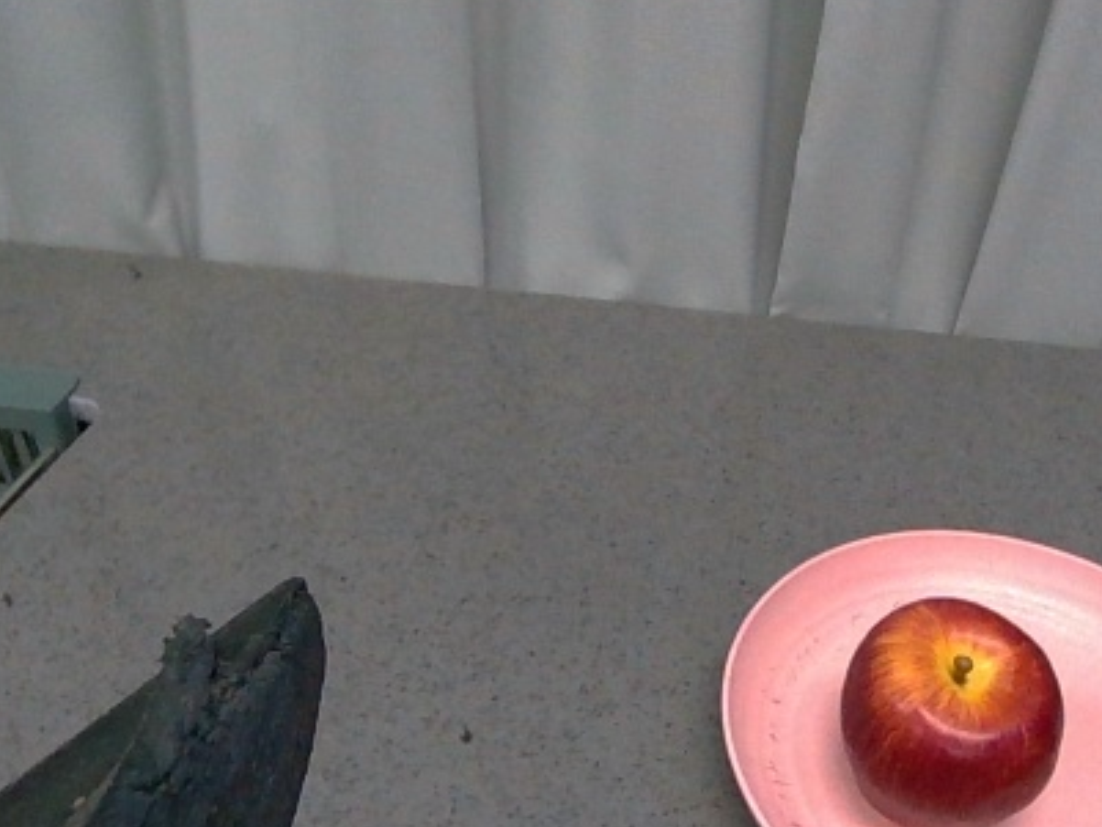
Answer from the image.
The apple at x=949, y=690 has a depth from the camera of 38 cm.
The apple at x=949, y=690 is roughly 8 cm across.
